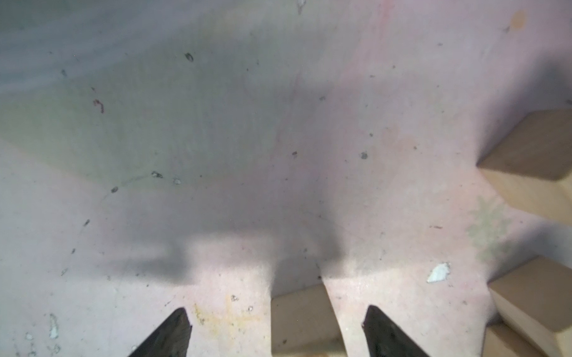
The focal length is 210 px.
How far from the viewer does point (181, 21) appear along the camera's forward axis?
0.08m

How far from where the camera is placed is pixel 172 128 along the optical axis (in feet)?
0.28

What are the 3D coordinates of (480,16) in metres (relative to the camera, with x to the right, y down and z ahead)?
(0.071, -0.055, 0.084)

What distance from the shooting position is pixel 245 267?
10.1 centimetres

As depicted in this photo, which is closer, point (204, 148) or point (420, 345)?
point (204, 148)

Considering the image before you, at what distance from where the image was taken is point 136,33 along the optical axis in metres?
0.08

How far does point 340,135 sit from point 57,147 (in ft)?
0.39

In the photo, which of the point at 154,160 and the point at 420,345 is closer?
the point at 154,160

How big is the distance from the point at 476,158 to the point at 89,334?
0.21 metres

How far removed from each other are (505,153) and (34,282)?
22.4 cm

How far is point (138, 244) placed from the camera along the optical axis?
0.10 metres

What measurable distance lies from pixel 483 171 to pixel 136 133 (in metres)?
0.15

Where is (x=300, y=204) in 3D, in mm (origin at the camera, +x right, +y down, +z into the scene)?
(6, 11, 97)

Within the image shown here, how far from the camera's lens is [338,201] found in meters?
0.10

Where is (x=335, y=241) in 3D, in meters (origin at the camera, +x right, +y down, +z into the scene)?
(0.024, 0.029, 0.101)

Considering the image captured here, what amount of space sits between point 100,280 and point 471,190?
18.1cm

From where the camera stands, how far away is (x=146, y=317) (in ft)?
0.34

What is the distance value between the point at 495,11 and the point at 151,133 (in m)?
0.14

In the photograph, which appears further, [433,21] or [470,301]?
[470,301]

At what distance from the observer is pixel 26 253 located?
94 millimetres

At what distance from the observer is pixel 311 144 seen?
0.300 feet
